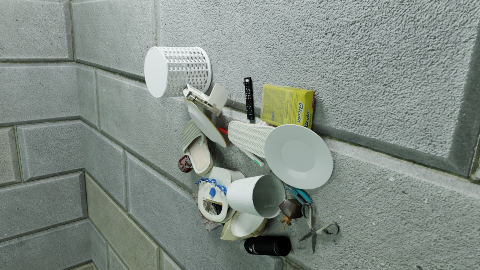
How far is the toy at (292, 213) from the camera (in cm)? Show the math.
Opposite edges: (284, 200), (284, 229)
True span across the line of sight ~ 8.7 cm
Span in the image = 229 - 200 = 29 px
Focal length ~ 340 px
Distance = focal length * true span / span in the image = 340 * 8.7 / 29 = 102.0 cm
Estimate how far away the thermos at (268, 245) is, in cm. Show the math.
Opposite edges: (240, 246), (291, 246)
True span across the line of sight ~ 17.4 cm
Span in the image = 291 - 240 = 51 px
Distance = focal length * true span / span in the image = 340 * 17.4 / 51 = 116.0 cm
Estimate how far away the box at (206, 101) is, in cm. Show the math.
Opposite edges: (186, 84), (224, 105)
True span across the line of sight ~ 15.0 cm
Span in the image = sqrt((224 - 186)**2 + (105 - 84)**2) = 43 px
Distance = focal length * true span / span in the image = 340 * 15.0 / 43 = 118.6 cm
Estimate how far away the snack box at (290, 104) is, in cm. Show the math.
Opposite edges: (261, 104), (313, 109)
True span across the line of sight ~ 15.1 cm
Span in the image = sqrt((313 - 261)**2 + (109 - 104)**2) = 52 px
Distance = focal length * true span / span in the image = 340 * 15.1 / 52 = 98.7 cm
